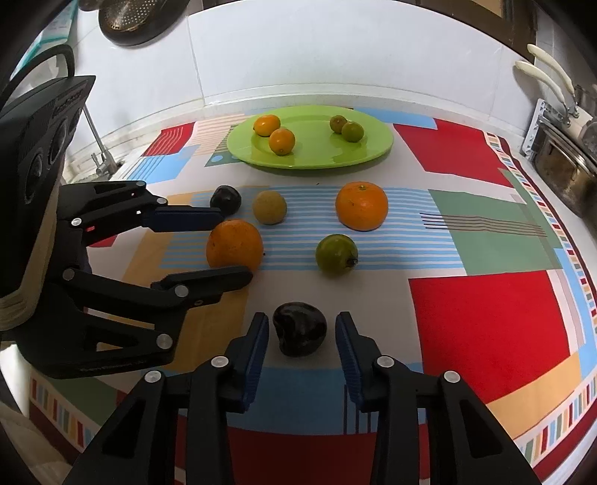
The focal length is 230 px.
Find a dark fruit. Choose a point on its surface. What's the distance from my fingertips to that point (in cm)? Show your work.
Where the fingertips would meet: at (303, 319), depth ≈ 12.9 cm
Dark fruit: at (299, 328), depth ≈ 11.1 cm
Forward = object depth - fingertip depth = 11.1 - 12.9 = -1.8 cm
Right of the fingertips ≈ -0.2 cm
Down from the fingertips ≈ 0.0 cm
Total distance = √(forward² + right² + down²) = √((-1.8)² + (-0.2)² + 0.0²) = 1.8 cm
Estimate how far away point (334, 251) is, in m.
0.142
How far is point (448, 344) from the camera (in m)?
0.119
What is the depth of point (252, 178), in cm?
23.5
